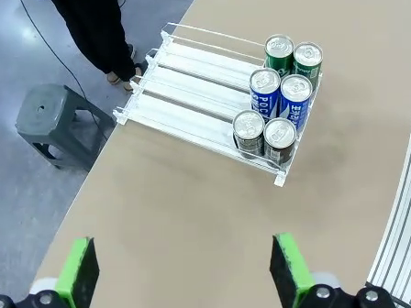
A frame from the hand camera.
In camera coordinates, point (x=155, y=249) has a depth of 23.8 inches.
Point (x=77, y=213) has a depth from the camera of 25.7 inches.
From the camera's viewpoint, the farther of point (x=126, y=31) and point (x=50, y=96) is point (x=126, y=31).
The distance of point (x=155, y=249) from point (x=167, y=131) is about 9.4 inches.
A string stretched from point (x=169, y=59) to point (x=126, y=31) would measure 55.9 inches.
